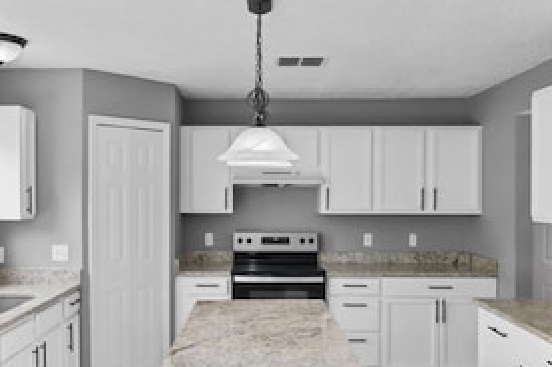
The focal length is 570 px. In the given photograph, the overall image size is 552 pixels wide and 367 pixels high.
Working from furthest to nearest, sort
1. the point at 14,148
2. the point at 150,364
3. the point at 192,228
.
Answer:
the point at 192,228 → the point at 150,364 → the point at 14,148

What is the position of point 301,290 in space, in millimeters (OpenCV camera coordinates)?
(201, 895, 4766)

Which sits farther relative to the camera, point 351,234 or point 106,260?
point 351,234

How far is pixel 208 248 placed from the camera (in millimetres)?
5366

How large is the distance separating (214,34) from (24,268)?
2.18 meters

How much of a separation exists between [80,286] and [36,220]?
0.58m

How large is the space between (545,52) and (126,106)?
2.96 meters

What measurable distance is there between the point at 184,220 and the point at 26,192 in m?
1.74

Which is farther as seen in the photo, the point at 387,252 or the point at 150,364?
the point at 387,252

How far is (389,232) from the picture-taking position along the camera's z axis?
5.46 m

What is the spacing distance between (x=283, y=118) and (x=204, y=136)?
2.70 ft

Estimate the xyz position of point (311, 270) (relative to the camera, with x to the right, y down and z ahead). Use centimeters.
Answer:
(30, 77, 508)

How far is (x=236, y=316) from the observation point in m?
2.98

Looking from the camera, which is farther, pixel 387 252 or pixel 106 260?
pixel 387 252

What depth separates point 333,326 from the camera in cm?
277

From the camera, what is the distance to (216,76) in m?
4.47

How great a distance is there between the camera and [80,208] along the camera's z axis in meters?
4.04

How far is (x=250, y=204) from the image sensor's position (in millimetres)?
5393

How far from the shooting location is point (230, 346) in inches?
93.3

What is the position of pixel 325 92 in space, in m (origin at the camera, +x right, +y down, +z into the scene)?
(0.42, -0.80, 5.15)

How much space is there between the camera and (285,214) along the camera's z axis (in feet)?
17.8

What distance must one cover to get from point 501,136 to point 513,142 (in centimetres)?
25

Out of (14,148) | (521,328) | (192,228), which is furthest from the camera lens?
(192,228)
